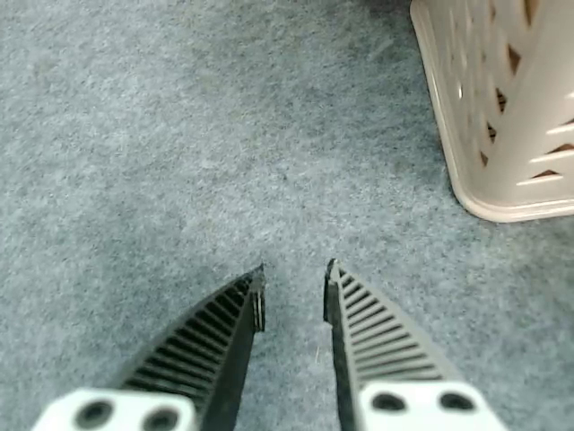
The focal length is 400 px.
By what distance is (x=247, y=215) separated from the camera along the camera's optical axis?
18.7 centimetres

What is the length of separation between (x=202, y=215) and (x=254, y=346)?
6.7cm

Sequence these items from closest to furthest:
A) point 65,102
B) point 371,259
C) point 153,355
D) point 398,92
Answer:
point 153,355, point 371,259, point 398,92, point 65,102

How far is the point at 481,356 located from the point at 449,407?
0.080m

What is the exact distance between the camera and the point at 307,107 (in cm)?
20.6

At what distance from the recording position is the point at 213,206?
0.194 m

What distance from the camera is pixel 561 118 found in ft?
0.343

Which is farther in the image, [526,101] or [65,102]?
[65,102]

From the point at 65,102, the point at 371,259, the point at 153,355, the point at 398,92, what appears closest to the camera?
the point at 153,355

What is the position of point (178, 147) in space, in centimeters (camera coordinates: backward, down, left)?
(-21.6, -3.5, 5.6)

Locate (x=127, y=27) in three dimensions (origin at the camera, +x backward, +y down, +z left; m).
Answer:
(-0.272, -0.125, 0.105)

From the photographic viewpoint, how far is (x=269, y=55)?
22.8cm

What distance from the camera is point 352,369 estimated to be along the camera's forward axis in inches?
3.12

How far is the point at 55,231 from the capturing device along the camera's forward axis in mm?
212

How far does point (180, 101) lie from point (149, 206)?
0.217 feet

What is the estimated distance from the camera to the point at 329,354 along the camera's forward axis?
0.497 ft

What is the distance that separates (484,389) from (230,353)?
0.091 metres

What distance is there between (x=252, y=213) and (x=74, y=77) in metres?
0.167

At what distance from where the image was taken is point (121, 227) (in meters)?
0.202

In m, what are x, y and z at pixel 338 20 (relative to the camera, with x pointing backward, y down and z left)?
(-0.227, -0.108, -0.030)

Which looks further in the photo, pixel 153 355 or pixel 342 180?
pixel 342 180

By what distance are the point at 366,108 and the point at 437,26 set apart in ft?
0.148

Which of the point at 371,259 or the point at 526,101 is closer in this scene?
the point at 526,101
